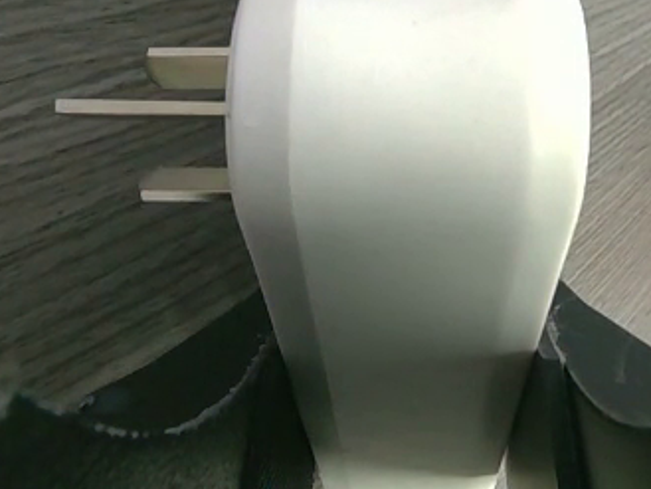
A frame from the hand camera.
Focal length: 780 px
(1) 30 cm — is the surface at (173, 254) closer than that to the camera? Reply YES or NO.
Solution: YES.
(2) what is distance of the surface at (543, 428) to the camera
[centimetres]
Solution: 8.9 cm.
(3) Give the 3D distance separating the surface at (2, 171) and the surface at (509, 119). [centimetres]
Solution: 8.8 cm.
